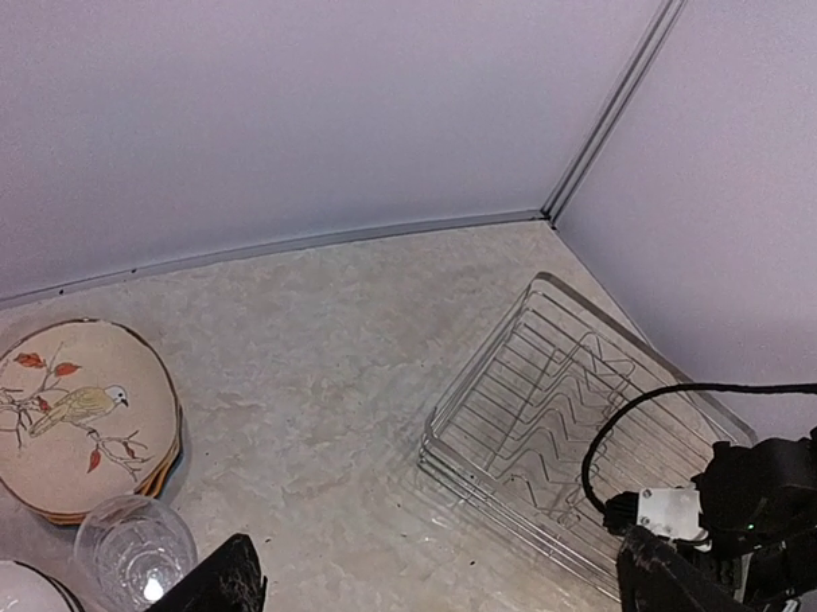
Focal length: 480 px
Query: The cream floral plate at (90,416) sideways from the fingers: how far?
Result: 12.1 in left.
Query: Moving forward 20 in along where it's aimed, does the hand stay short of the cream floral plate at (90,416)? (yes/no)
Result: No.
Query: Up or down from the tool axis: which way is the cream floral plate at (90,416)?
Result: Down.
